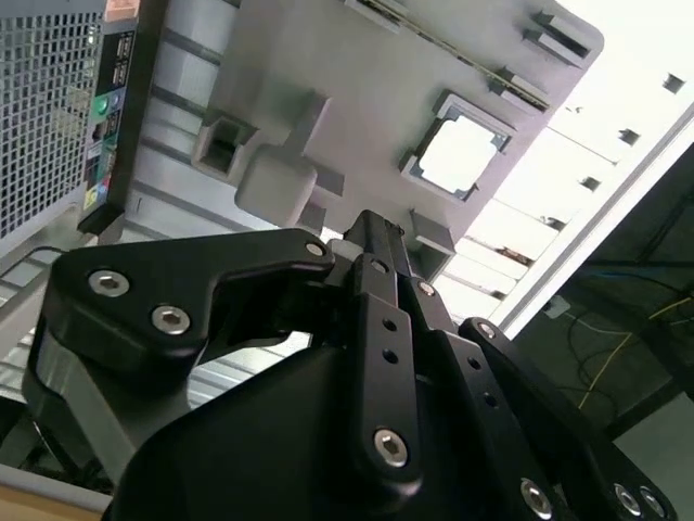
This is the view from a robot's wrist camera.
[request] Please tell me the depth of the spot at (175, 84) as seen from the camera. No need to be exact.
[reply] around 30 cm
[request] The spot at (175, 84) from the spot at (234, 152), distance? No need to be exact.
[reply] around 6 cm
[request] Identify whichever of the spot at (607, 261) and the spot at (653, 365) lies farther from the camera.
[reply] the spot at (653, 365)
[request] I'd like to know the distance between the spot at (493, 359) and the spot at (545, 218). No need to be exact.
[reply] around 28 cm
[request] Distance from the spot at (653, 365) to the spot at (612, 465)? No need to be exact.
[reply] around 181 cm
